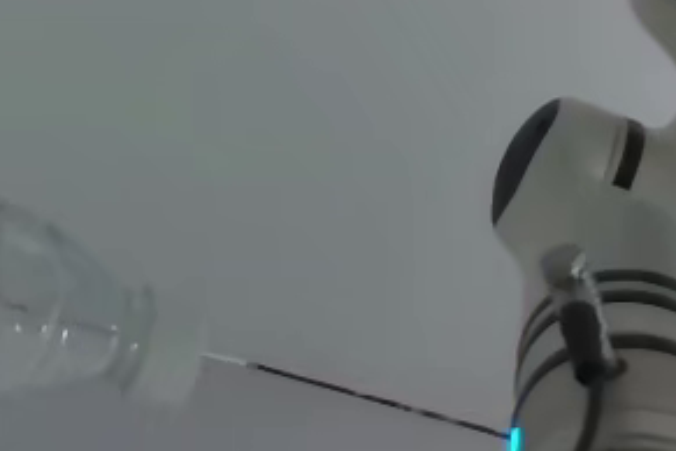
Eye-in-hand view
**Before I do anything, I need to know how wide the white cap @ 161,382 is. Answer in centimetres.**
1.8 centimetres

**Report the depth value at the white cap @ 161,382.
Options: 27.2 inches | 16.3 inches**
16.3 inches

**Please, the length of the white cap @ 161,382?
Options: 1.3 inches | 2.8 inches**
1.3 inches

